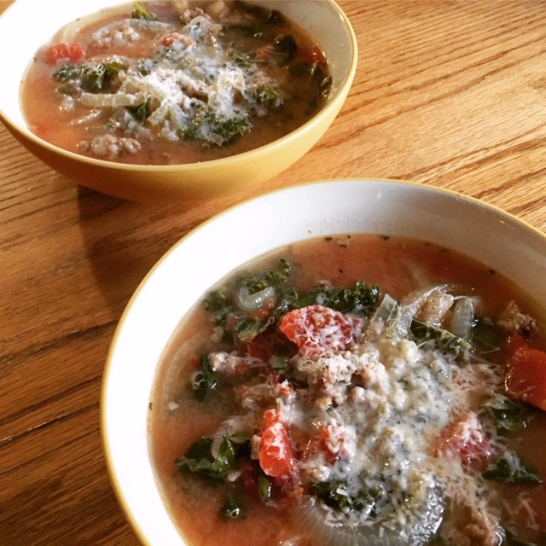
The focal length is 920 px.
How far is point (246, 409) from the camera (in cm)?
29.8
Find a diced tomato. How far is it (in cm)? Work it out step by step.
Pixel: (320, 329)
Endpoints: (279, 327), (359, 332)
Apparent span = √((359 - 279)² + (332 - 327)²) = 80 px
Physical span ≈ 2.7 cm
Distance = focal length × physical span / apparent span = 920 × 2.7 / 80 = 31.1 cm
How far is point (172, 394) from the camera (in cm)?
30.5
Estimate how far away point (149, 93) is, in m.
0.39
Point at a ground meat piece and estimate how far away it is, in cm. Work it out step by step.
Pixel: (110, 146)
Endpoints: (78, 146), (140, 145)
Apparent span = √((140 - 78)² + (146 - 145)²) = 62 px
Physical span ≈ 2.5 cm
Distance = focal length × physical span / apparent span = 920 × 2.5 / 62 = 37.1 cm
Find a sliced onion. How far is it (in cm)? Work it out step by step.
Pixel: (415, 307)
Endpoints: (387, 333), (450, 283)
Apparent span = √((450 - 387)² + (333 - 283)²) = 80 px
Physical span ≈ 2.8 cm
Distance = focal length × physical span / apparent span = 920 × 2.8 / 80 = 32.2 cm
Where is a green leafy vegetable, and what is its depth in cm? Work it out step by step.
Pixel: (344, 298)
Endpoints: (295, 303), (378, 298)
Apparent span = √((378 - 295)² + (303 - 298)²) = 83 px
Physical span ≈ 2.9 cm
Distance = focal length × physical span / apparent span = 920 × 2.9 / 83 = 32.1 cm
